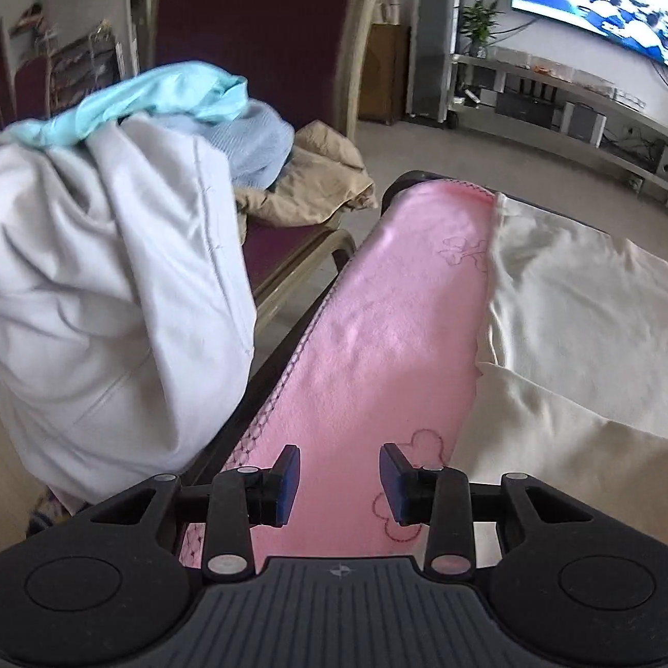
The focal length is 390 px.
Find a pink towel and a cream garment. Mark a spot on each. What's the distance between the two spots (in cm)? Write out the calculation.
Pink towel: at (380, 334), depth ≈ 30.1 cm
Cream garment: at (590, 329), depth ≈ 31.4 cm
Difference across the image ≈ 21.0 cm
Depth difference = 31.4 - 30.1 = 1.3 cm
Straight-line distance = √(difference across the image² + depth difference²) = √(21.0² + 1.3²) = 21.0 cm
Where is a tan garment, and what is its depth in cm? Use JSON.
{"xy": [317, 185], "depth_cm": 33.2}
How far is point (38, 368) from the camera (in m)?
0.176
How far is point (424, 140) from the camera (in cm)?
173.2
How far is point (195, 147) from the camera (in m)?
0.176
